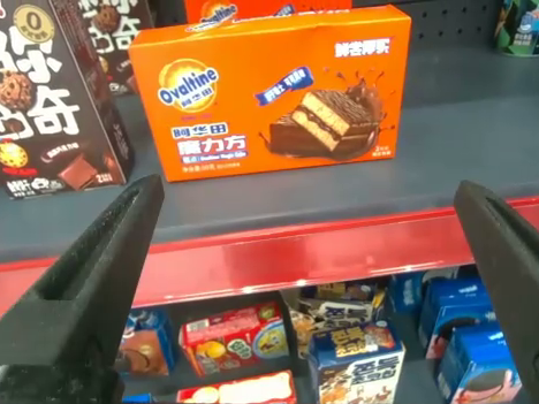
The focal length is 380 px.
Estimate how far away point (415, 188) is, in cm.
26.5
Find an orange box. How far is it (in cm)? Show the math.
Pixel: (272, 90)
Edges: (145, 107), (404, 80)
Size in pixels = sqrt((404 - 145)^2 + (107 - 80)^2) = 260 px
True size ≈ 17.6 cm
Depth = focal length * true size / size in pixels = 380 * 17.6 / 260 = 25.7 cm
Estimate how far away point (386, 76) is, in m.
0.254
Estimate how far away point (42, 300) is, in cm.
7.6
